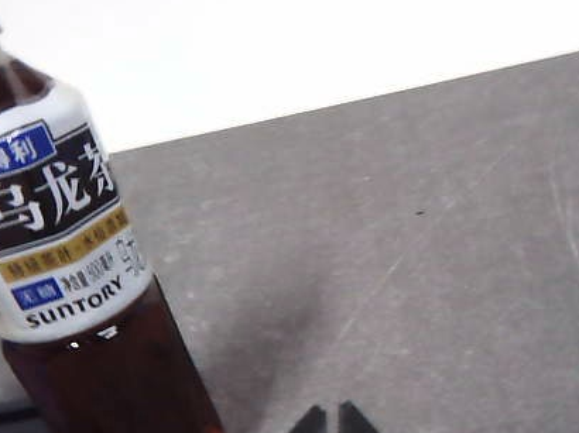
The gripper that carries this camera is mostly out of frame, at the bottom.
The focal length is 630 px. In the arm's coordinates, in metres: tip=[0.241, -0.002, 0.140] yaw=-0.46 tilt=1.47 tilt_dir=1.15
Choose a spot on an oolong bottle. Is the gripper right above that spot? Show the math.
Oolong bottle: at (64, 261)
Where the gripper would land: below the image
Offset right in the image ≈ -0.086 m
Offset up in the image ≈ 0.087 m
Image right, in the arm's axes = (cos(yaw), sin(yaw)) = (cos(-0.46), sin(-0.46)) = (0.896, -0.444)
Image up, in the arm's axes = (-sin(yaw), cos(yaw)) = (0.444, 0.896)
Move = offset right * image right + offset up * image up = -0.086 * (0.896, -0.444) + 0.087 * (0.444, 0.896) = (-0.038, 0.116) m
Target = tip + move = (0.241, -0.002) + (-0.038, 0.116) = (0.203, 0.114) m
Length of the move = sqrt((-0.038)^2 + 0.116^2) = 0.122 m
Lined up (within 0.02 m)? 0.122 >= 0.02, so no
